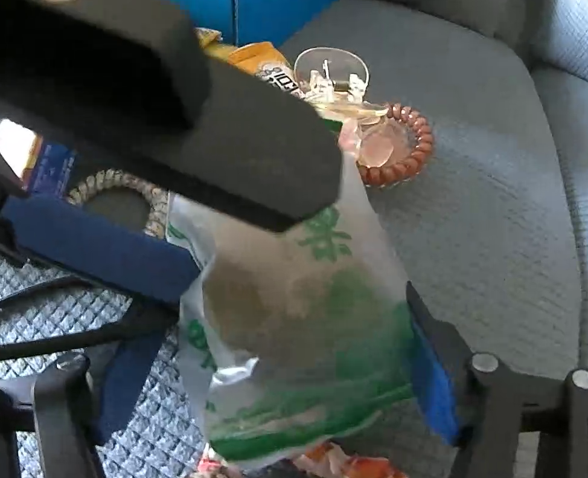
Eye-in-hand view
Relative to the camera, point (x=334, y=29) sits at a depth of 27.7cm.
The camera's distance to point (x=462, y=121) comes out to 22.2cm.
Point (x=356, y=91) lies at roughly 14.4cm from the camera.
Of point (x=44, y=60) and point (x=40, y=235), the more remote from the camera is point (x=40, y=235).
The range from the camera to point (x=219, y=29) is 18.8cm.
